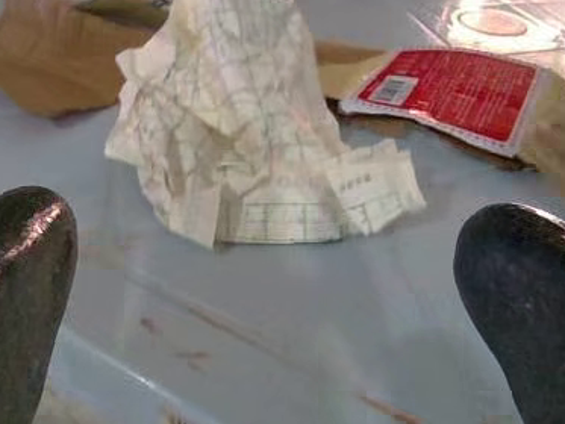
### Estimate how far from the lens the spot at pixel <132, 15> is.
34.8 cm

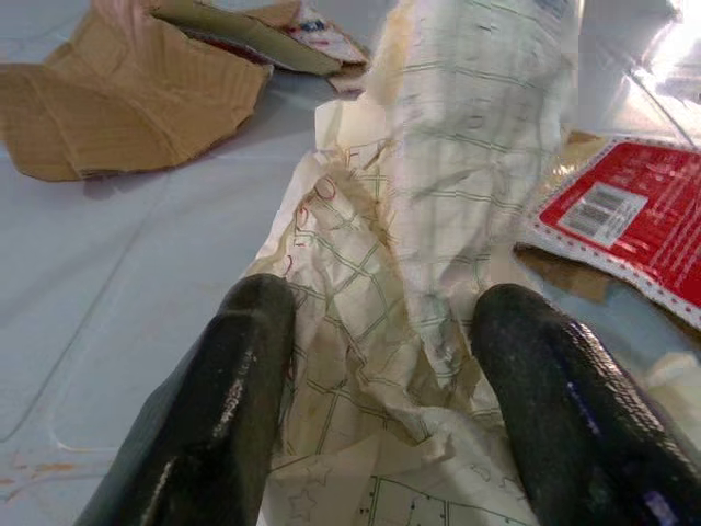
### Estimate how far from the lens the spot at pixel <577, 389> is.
6.5 cm

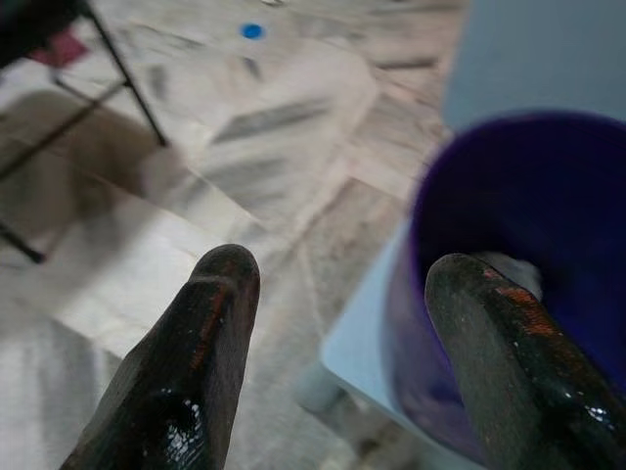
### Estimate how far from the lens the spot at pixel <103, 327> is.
82.2 cm

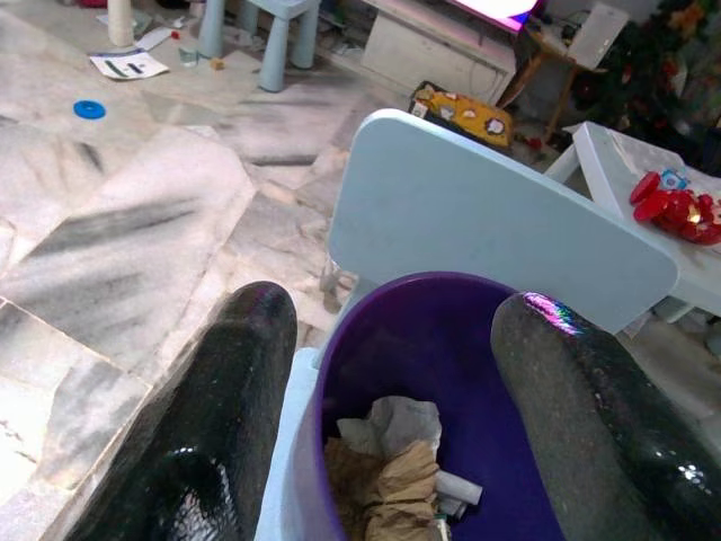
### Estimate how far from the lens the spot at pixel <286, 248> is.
115.1 cm

